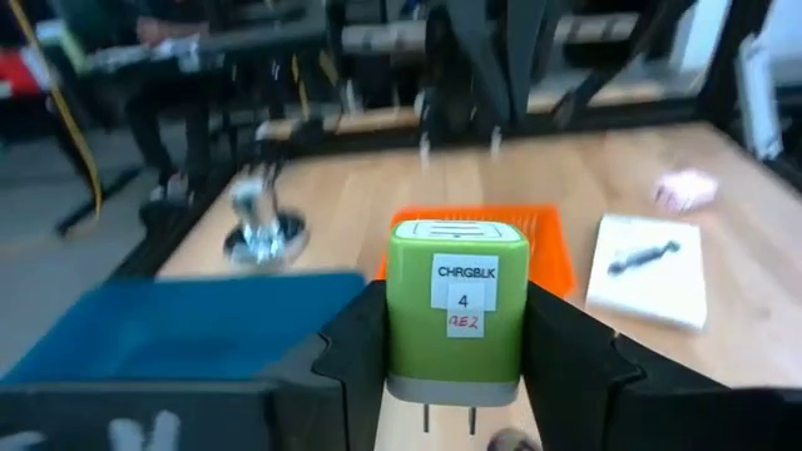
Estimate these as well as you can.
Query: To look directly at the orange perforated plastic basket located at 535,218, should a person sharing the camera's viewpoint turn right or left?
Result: right
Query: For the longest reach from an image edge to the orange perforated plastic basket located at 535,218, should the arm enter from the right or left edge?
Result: left
